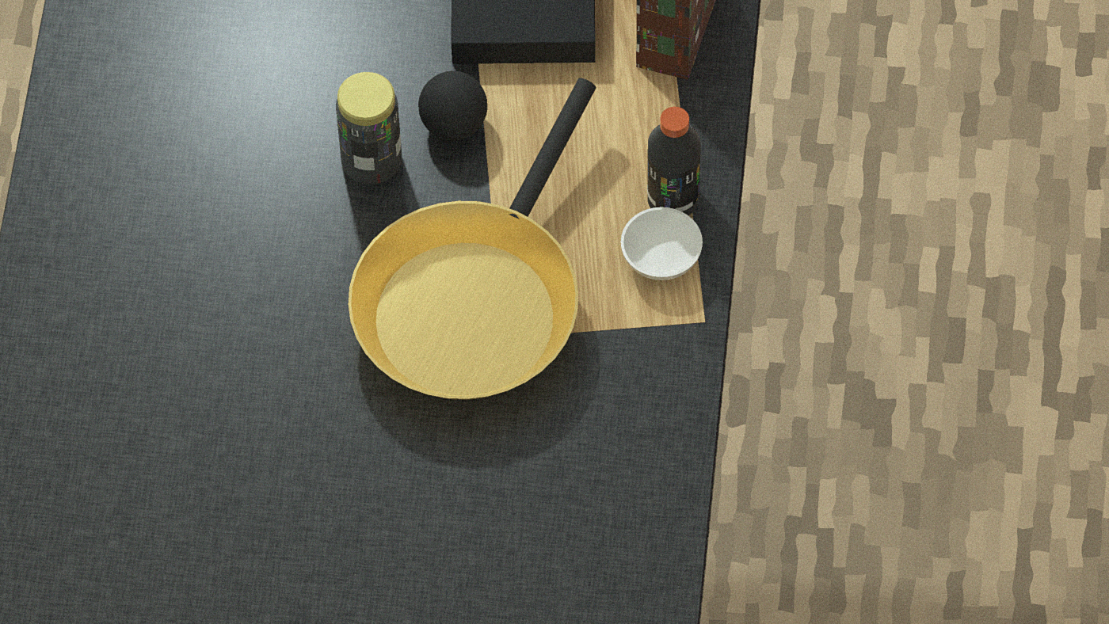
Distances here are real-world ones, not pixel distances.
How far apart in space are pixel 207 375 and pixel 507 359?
1.030 ft

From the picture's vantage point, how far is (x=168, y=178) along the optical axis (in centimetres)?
490.1

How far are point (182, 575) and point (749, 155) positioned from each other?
57.91 inches

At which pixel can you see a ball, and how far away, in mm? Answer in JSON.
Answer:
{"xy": [452, 105], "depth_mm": 4862}

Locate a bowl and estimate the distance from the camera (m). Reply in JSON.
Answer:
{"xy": [661, 243], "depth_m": 4.847}

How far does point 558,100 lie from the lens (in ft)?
16.22

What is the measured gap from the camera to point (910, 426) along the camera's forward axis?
18.691 feet

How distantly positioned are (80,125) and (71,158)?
4.3 centimetres

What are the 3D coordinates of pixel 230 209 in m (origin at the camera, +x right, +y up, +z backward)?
(-0.345, 0.109, -4.881)

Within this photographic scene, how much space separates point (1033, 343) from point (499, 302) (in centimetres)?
115.2

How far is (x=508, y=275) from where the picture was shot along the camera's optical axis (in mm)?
4829

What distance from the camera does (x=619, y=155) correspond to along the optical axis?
4.91m

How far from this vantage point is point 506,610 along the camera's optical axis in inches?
182.44

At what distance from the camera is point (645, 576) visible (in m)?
4.65

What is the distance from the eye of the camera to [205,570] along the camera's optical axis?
4662mm

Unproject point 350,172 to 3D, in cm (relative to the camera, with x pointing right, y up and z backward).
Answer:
(-21.8, 14.9, -488.1)
